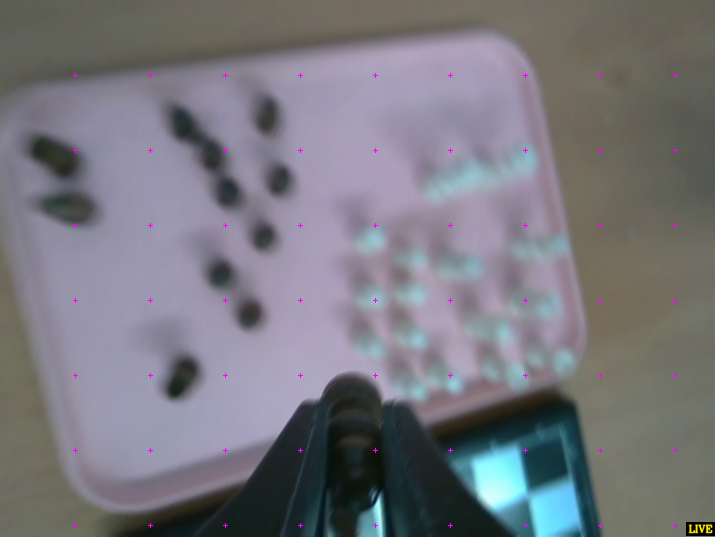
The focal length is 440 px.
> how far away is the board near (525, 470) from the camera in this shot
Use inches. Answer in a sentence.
In camera coordinates, the board near (525, 470) has a depth of 10.5 in.
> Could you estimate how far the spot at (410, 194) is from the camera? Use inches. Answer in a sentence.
In this image, the depth of the spot at (410, 194) is roughly 10.6 in.
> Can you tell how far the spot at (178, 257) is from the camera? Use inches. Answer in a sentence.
From the lens, the spot at (178, 257) is about 9.4 in away.
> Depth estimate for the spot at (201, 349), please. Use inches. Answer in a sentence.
The depth of the spot at (201, 349) is 9.5 in.
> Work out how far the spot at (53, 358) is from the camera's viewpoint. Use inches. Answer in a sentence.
Measured from the camera, the spot at (53, 358) is 8.6 in away.
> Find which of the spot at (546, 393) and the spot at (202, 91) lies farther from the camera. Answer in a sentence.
Of the pair the spot at (546, 393) and the spot at (202, 91), the one farther out is the spot at (546, 393).
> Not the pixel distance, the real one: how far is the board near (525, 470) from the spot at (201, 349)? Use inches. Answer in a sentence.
The distance from the board near (525, 470) to the spot at (201, 349) is 8.2 in.
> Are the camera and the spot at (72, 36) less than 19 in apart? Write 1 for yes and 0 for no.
1
